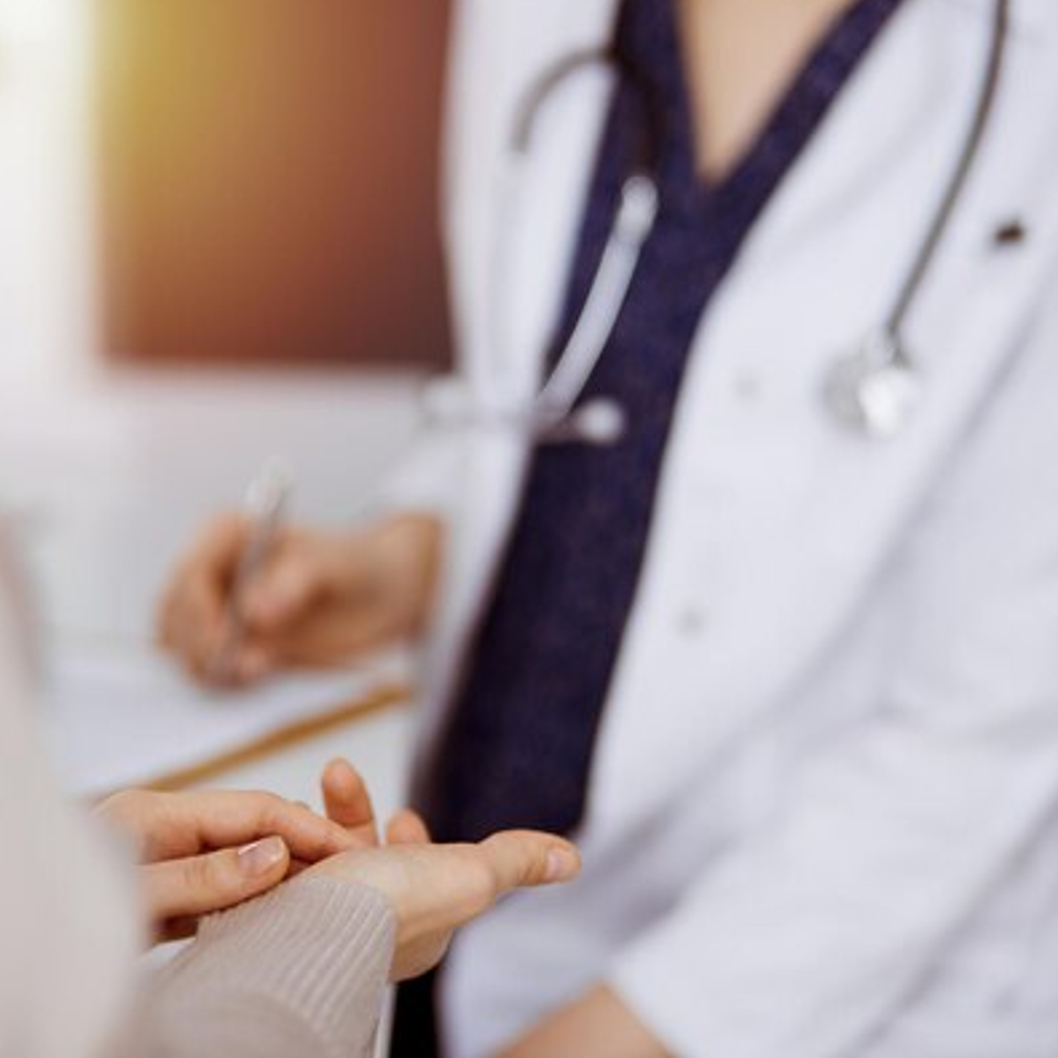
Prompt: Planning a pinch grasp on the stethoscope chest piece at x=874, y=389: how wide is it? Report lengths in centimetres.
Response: 4.9 cm

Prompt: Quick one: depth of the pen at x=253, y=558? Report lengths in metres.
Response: 1.475 m

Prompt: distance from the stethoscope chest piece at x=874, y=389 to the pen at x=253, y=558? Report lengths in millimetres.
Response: 373 mm

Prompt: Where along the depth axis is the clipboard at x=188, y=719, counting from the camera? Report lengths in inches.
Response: 54.8 in

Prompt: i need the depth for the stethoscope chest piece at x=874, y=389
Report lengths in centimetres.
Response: 131.7 cm

